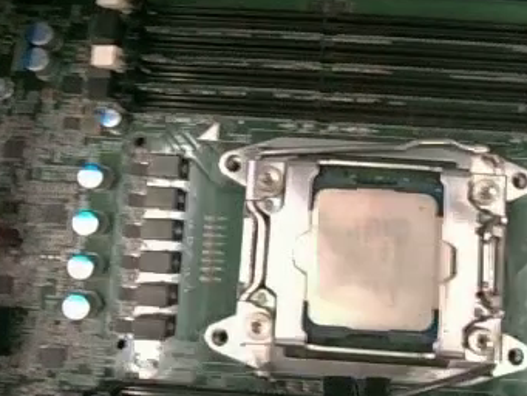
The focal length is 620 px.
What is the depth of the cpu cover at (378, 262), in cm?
19.5
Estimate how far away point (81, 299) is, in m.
0.190
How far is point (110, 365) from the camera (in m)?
0.195
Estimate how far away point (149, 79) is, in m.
0.204
